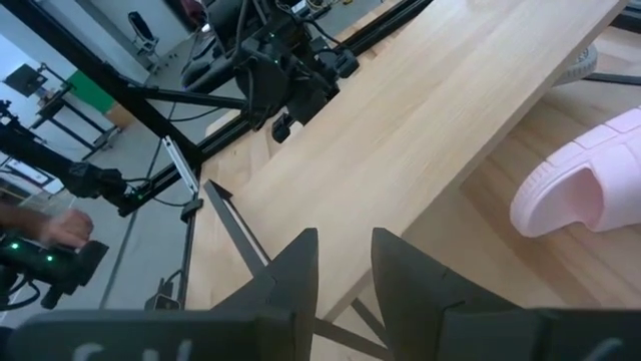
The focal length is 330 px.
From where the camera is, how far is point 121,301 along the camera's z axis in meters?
2.261

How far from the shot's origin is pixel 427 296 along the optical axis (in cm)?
6.6

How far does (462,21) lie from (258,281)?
0.361 m

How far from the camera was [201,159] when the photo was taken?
2.680 ft

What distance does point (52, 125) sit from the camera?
4.719 meters

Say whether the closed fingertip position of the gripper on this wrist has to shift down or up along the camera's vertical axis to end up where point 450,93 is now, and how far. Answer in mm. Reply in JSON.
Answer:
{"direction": "up", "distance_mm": 94}

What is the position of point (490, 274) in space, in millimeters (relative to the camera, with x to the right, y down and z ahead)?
(164, 88, 307)

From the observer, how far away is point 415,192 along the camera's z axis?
23.2cm

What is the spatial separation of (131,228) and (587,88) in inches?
129.24

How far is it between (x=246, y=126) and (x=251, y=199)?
19.11 inches

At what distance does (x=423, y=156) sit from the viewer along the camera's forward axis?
248 millimetres

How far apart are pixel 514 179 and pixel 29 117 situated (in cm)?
609.9

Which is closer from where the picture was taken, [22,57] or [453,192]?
[453,192]

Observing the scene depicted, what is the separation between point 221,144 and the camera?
81.0cm

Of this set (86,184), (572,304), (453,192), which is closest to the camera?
(453,192)

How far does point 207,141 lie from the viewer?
0.828m

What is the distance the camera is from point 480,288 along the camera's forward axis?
0.218 feet

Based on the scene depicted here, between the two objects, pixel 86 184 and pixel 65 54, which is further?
pixel 86 184

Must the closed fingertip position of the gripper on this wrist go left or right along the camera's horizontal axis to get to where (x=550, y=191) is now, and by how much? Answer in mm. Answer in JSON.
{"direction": "right", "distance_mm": 160}

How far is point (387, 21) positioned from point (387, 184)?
0.620 m

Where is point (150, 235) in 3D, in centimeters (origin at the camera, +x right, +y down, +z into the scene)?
(-137.4, 43.2, 264.4)

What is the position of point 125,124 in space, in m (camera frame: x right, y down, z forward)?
(-3.155, -0.942, 5.269)

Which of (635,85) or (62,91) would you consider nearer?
(635,85)

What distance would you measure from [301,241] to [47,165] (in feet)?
2.868

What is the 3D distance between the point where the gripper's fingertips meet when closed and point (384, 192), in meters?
0.145

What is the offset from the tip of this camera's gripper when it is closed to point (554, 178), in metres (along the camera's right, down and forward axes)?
(0.162, -0.021, 0.125)

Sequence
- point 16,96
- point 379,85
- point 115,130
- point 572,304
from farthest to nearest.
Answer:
point 115,130, point 16,96, point 379,85, point 572,304
